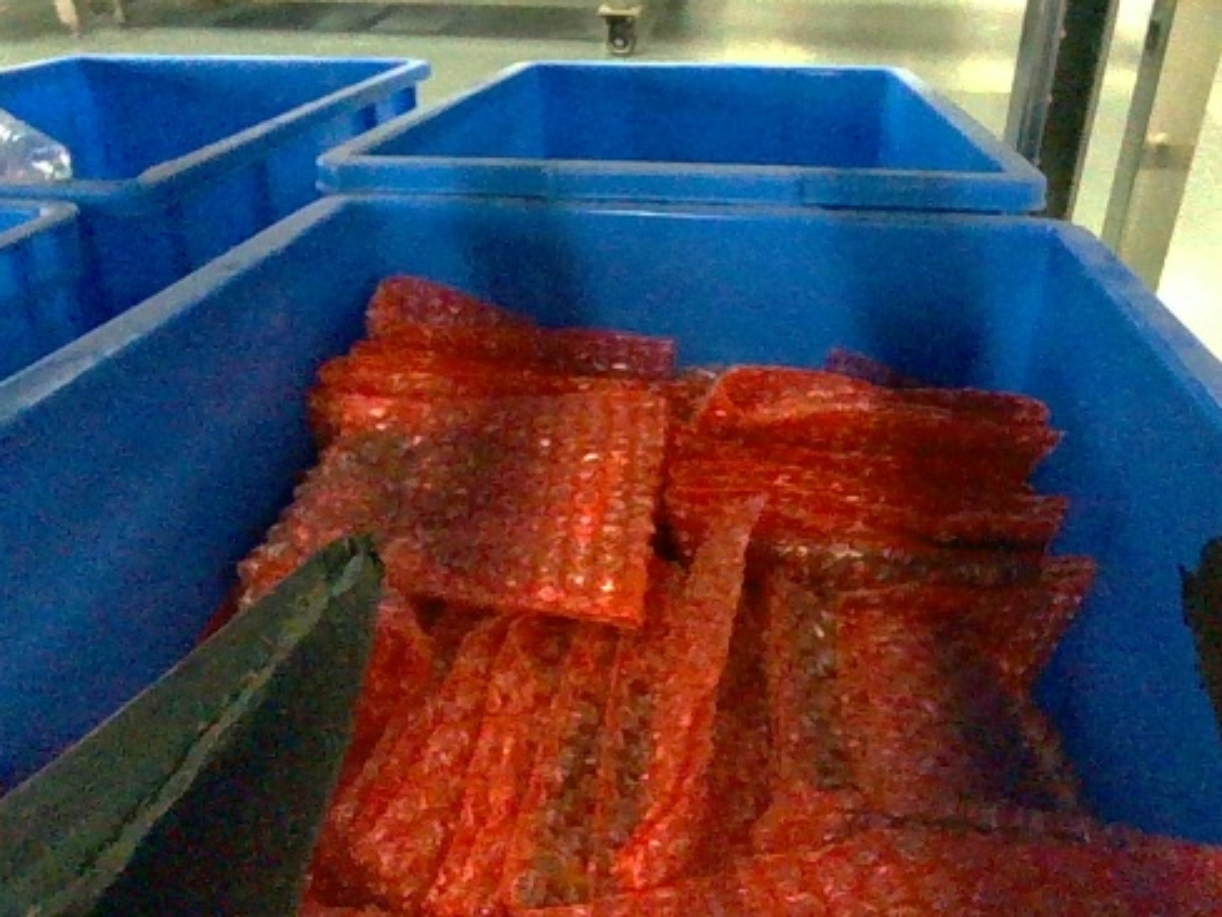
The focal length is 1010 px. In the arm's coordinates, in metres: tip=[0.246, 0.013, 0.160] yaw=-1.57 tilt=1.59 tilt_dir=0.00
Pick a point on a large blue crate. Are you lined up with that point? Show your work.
Large blue crate: pixel (63, 529)
Spot straight below the gripper: below the image
Error right in the image ~ -0.187 m
Error up in the image ~ 0.138 m
Image right, in the arm's axes = (cos(yaw), sin(yaw)) = (cos(-1.57), sin(-1.57)) = (0.001, -1.000)
Image up, in the arm's axes = (-sin(yaw), cos(yaw)) = (1.000, 0.001)
Move = error right * image right + error up * image up = -0.187 * (0.001, -1.000) + 0.138 * (1.000, 0.001) = (0.138, 0.187) m
New position = tip + move = (0.246, 0.013) + (0.138, 0.187) = (0.384, 0.200) m
Length of the move = sqrt(0.138**2 + 0.187**2) = 0.232 m
Lined up (within 0.02 m)? 0.232 >= 0.02, so no
